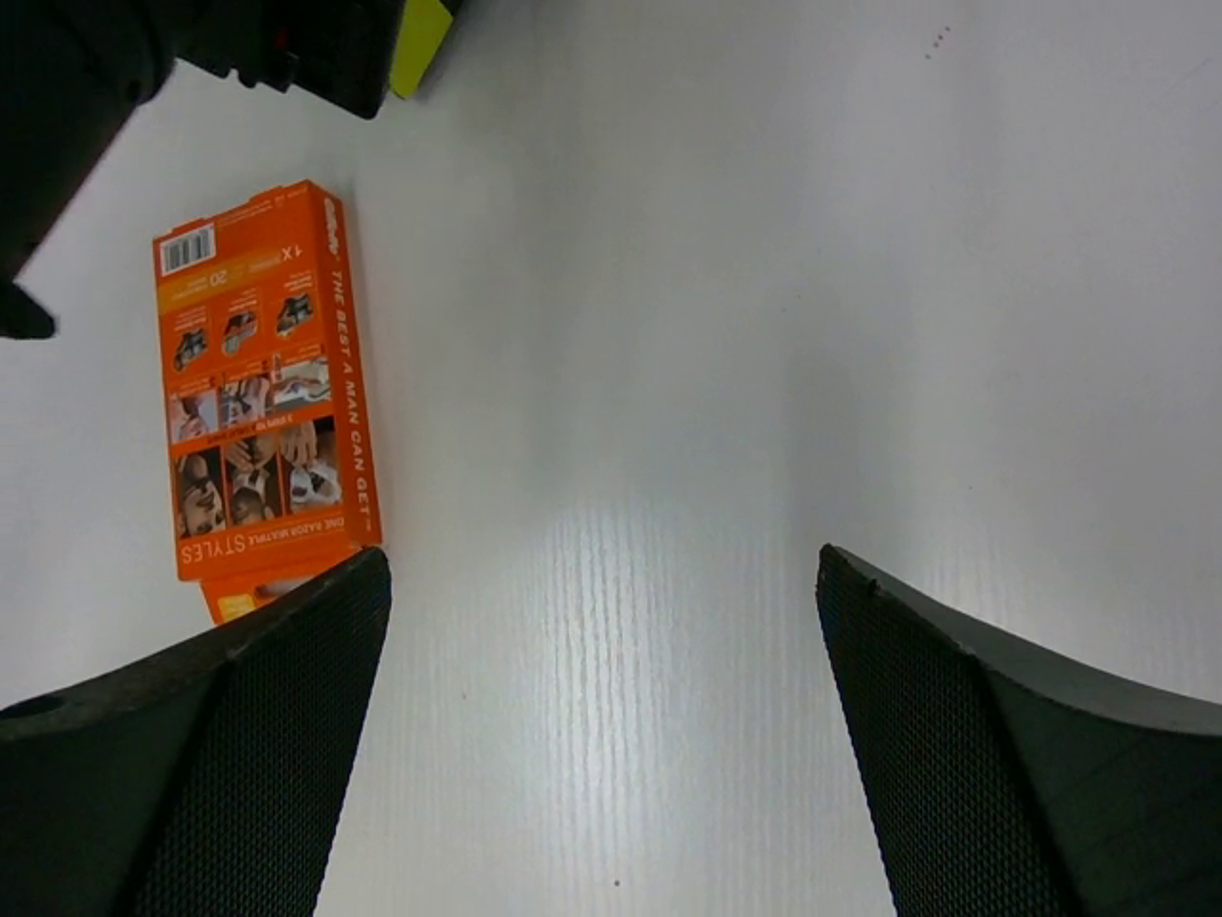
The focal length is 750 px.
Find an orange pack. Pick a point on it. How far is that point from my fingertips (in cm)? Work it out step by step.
Where the fingertips would meet: at (598, 565), depth ≈ 14.9 cm
Orange pack: at (260, 348), depth ≈ 34.4 cm
Forward = object depth - fingertip depth = 34.4 - 14.9 = 19.5 cm
Right of the fingertips ≈ -15.9 cm
Down from the fingertips ≈ -7.2 cm
Straight-line distance = √(forward² + right² + down²) = √(19.5² + (-15.9)² + (-7.2)²) = 26.2 cm
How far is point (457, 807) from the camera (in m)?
0.318
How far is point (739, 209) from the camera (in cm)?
30.3
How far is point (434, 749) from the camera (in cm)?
32.4
